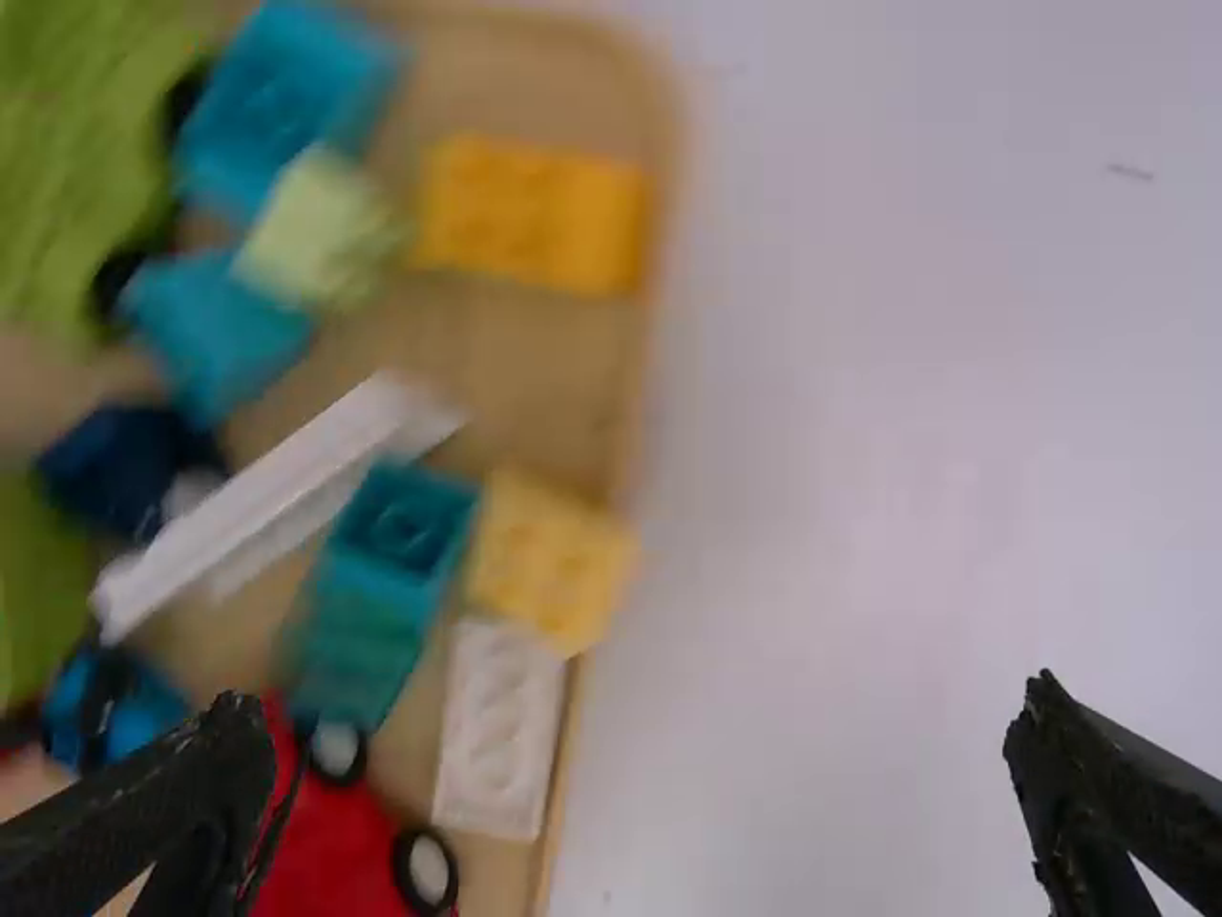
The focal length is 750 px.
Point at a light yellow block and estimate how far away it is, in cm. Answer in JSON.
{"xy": [550, 558], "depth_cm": 19.3}
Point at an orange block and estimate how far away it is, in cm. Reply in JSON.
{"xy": [531, 214], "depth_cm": 19.0}
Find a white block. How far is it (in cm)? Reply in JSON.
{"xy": [501, 726], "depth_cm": 21.7}
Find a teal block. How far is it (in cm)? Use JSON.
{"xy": [405, 518], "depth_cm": 20.4}
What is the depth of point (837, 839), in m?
0.23
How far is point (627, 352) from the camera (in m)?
0.21
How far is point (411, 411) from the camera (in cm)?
20.1
